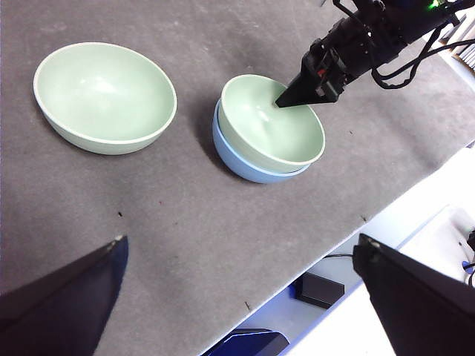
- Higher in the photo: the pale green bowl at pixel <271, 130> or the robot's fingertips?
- The pale green bowl at pixel <271, 130> is higher in the photo.
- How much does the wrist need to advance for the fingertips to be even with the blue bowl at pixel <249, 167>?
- About 0.240 m.
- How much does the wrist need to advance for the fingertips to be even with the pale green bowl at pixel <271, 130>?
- About 0.348 m.
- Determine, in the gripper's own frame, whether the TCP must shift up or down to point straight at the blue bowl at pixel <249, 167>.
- Shift down.
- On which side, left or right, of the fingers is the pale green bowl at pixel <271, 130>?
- Right, that's it.
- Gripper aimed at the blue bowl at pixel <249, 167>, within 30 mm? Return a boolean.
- false
